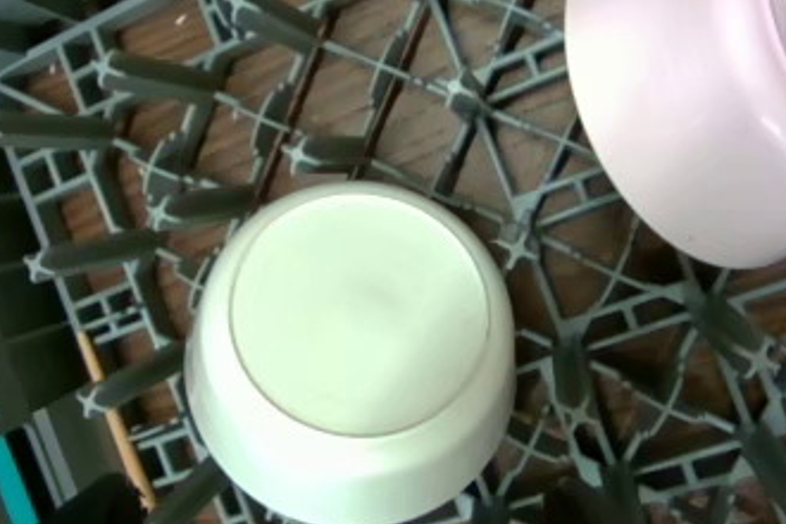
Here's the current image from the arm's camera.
**To be horizontally centred in the wrist-camera photo, does the grey dish rack located at column 36, row 122 need to move right or left?
[a] right
[b] left**
[a] right

**The white cup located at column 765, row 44 is where the grey dish rack located at column 36, row 122 needs to go. Does it have to move closer to the camera or farther from the camera?
[a] farther
[b] closer**
[b] closer

**In relation to the grey dish rack located at column 36, row 122, is the white cup right or left in the image?
[a] right
[b] left**
[a] right

